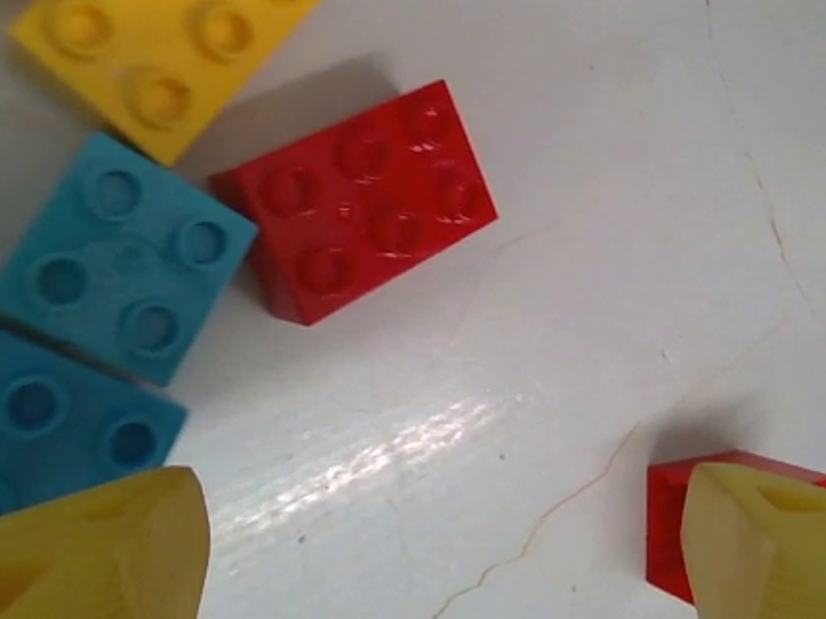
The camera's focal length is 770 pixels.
Question: In the camera image, which way does the gripper travel when it goes straight from the small blue brick at (x=115, y=257) over to the red six-stud brick at (x=357, y=199): right or left?
Answer: right

Question: To set a sponge in the same half of the image as the small blue brick at (x=115, y=257), should the robot put it in the left or right half?
Answer: left

